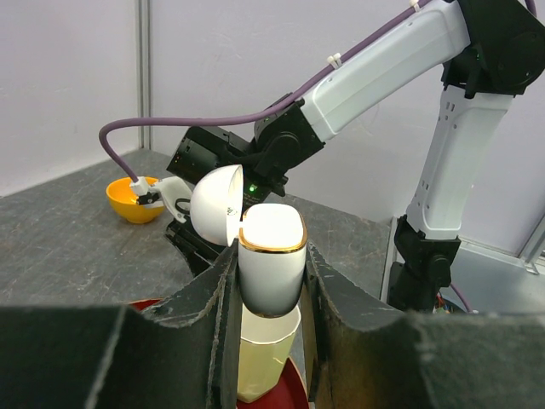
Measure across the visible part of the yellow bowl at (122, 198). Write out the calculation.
Actual size ≈ 10.1 cm
Edges: (110, 184), (151, 219)
Size in pixels = √((151 − 110)² + (219 − 184)²) = 54 px
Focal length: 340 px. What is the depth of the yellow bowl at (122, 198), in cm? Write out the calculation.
Distance = focal length × actual size ÷ size in pixels = 340 × 10.1 ÷ 54 = 63.6 cm
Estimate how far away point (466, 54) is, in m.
0.35
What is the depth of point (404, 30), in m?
0.32
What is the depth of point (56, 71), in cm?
68.2
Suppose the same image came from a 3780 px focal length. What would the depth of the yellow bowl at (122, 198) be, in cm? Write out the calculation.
Distance = focal length × actual size ÷ size in pixels = 3780 × 10.1 ÷ 54 = 707.0 cm
